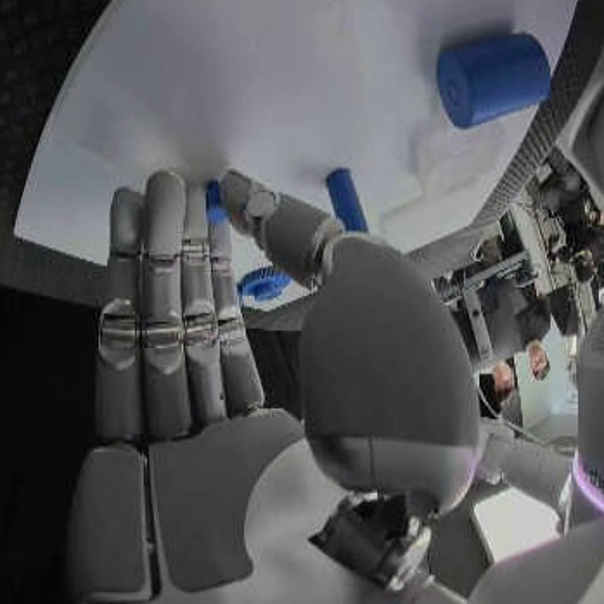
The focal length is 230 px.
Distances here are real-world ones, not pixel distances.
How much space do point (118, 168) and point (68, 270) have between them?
0.151 m

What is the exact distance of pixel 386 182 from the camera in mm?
163

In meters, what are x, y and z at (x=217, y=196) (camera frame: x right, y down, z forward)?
(-0.041, -0.041, 0.103)

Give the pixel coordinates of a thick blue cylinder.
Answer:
(494, 75)

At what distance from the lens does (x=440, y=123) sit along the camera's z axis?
0.118m

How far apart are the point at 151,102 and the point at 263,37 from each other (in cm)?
4.6

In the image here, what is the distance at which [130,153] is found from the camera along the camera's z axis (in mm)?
76

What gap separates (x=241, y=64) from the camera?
0.063 metres

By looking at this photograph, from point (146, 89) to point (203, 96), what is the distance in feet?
0.072

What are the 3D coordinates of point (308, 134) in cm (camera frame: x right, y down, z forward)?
(0.5, -6.5, 10.1)

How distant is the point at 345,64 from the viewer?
75mm

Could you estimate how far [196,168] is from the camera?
9.6cm

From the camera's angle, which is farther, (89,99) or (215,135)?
(215,135)

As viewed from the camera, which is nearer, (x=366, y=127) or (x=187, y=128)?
(x=187, y=128)

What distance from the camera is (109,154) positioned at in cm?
7.2

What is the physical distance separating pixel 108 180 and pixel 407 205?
9.43 inches

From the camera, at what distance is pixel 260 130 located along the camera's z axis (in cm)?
9.1

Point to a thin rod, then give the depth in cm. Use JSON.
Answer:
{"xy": [345, 198], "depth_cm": 12.1}
